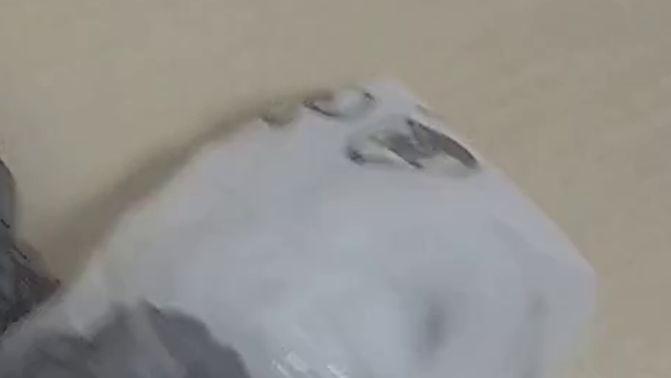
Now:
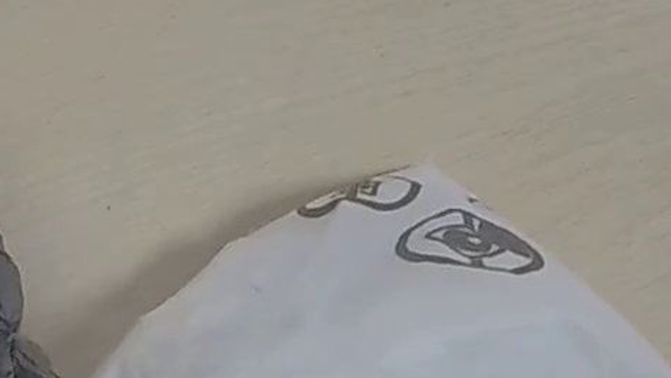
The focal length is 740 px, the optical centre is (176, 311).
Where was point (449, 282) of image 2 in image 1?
[391, 182]
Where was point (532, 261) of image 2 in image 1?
[467, 164]
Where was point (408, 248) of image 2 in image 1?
[356, 151]
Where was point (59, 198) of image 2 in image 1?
[49, 110]
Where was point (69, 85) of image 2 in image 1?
[56, 4]
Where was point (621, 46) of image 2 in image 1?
out of view
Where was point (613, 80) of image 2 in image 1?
out of view
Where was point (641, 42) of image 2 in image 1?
out of view
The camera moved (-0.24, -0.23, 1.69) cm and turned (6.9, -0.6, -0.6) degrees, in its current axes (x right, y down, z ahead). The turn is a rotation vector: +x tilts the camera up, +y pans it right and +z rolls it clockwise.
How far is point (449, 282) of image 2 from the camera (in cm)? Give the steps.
Same point in image 1: (391, 182)
Lens distortion: too large to triangulate
Depth ≈ 10.7 cm
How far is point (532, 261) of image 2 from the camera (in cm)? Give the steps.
Same point in image 1: (467, 164)
Lens distortion: too large to triangulate
Depth ≈ 11.1 cm
